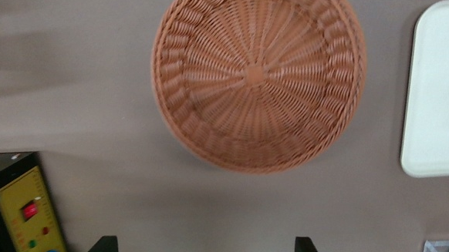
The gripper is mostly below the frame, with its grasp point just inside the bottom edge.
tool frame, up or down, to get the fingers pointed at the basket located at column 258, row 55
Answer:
It's up in the gripper's frame.
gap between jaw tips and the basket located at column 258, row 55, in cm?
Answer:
It measures 33.4 cm.
